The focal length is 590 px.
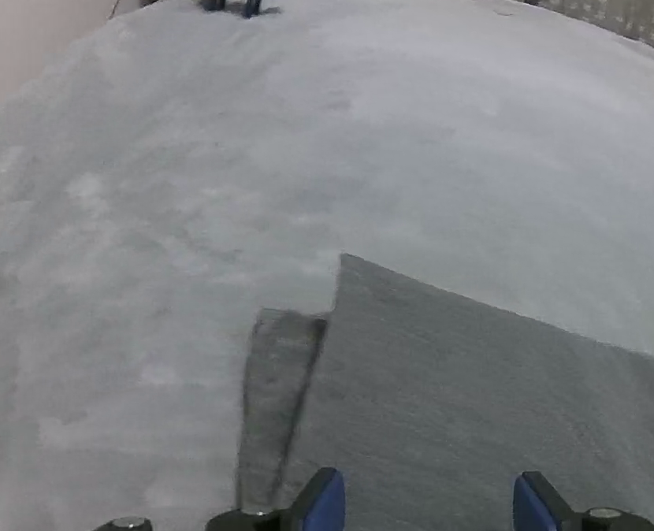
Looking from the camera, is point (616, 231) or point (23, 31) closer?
point (616, 231)

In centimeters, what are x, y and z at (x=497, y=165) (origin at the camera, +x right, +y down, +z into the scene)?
(12.6, -7.8, 42.5)

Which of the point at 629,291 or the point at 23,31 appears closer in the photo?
the point at 629,291

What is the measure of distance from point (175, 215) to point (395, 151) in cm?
17.7

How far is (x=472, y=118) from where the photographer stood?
19.88 inches

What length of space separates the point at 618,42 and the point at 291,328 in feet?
4.17

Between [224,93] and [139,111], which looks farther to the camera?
[224,93]

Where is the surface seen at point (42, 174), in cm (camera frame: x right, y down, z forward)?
(-16.5, -5.6, 30.7)

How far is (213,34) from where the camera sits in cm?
59.3

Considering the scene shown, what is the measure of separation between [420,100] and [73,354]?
39.9 centimetres

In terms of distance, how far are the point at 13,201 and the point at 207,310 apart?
0.445ft

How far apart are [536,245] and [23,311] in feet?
0.93

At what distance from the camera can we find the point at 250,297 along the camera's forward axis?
0.26m

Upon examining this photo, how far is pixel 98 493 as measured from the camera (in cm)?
17.1

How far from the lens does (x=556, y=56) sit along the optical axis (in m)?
0.84

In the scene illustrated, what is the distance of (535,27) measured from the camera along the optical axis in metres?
1.02

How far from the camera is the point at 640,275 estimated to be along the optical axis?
0.34 m

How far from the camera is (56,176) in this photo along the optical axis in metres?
0.31

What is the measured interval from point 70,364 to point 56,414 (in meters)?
0.02

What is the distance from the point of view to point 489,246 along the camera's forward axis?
0.33 meters

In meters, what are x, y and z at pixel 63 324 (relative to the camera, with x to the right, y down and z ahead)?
(-0.111, 0.021, 0.225)

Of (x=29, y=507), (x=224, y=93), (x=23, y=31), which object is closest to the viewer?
(x=29, y=507)

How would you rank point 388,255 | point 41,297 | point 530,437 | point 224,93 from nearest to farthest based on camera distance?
point 530,437
point 41,297
point 388,255
point 224,93
